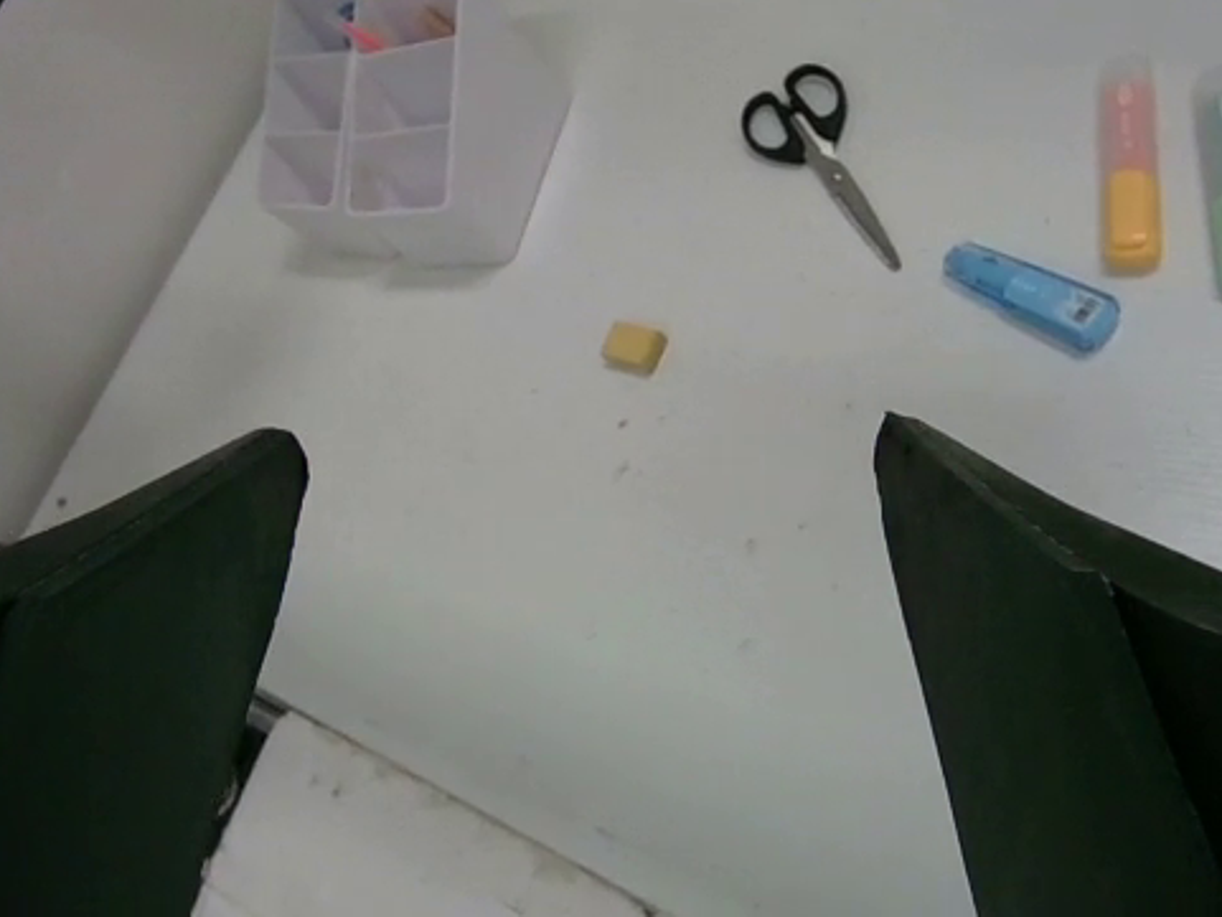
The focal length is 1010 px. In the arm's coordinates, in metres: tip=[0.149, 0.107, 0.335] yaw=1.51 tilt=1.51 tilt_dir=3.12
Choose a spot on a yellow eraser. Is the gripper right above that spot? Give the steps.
Yellow eraser: pixel (631, 346)
Spot straight below the gripper: (1036, 792)
Error right in the picture ≈ -0.160 m
Error up in the picture ≈ 0.246 m
Picture right, in the arm's axes = (cos(yaw), sin(yaw)) = (cos(1.51), sin(1.51)) = (0.061, 0.998)
Picture up, in the arm's axes = (-sin(yaw), cos(yaw)) = (-0.998, 0.061)
Move = error right × picture right + error up × picture up = -0.160 × (0.061, 0.998) + 0.246 × (-0.998, 0.061) = (-0.255, -0.145) m
Target = tip + move = (0.149, 0.107) + (-0.255, -0.145) = (-0.106, -0.038) m
Distance to move = √((-0.255)² + (-0.145)²) = 0.293 m
Lined up (within 0.02 m)? 0.293 ≥ 0.02, so no
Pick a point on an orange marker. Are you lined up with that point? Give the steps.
Orange marker: pixel (1134, 232)
Spot straight below the gripper: (1036, 792)
Error right in the picture ≈ 0.098 m
Error up in the picture ≈ 0.215 m
Picture right, in the arm's axes = (cos(yaw), sin(yaw)) = (cos(1.51), sin(1.51)) = (0.061, 0.998)
Picture up, in the arm's axes = (-sin(yaw), cos(yaw)) = (-0.998, 0.061)
Move = error right × picture right + error up × picture up = 0.098 × (0.061, 0.998) + 0.215 × (-0.998, 0.061) = (-0.209, 0.111) m
Target = tip + move = (0.149, 0.107) + (-0.209, 0.111) = (-0.060, 0.218) m
Distance to move = √((-0.209)² + 0.111²) = 0.237 m
Lined up (within 0.02 m)? 0.237 ≥ 0.02, so no
